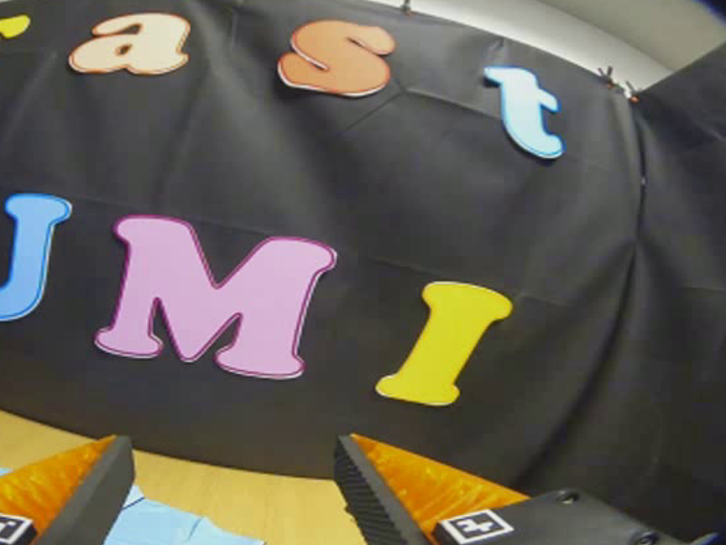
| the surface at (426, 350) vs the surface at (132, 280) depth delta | 15.5 centimeters |
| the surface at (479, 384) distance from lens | 77.9 centimeters |
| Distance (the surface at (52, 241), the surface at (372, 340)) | 61.0 centimeters |
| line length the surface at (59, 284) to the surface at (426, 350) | 69.1 centimeters |
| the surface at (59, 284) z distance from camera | 54.0 centimeters |
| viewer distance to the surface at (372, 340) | 70.5 centimeters |
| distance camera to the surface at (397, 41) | 64.4 centimeters |
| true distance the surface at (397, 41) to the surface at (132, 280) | 72.7 centimeters |
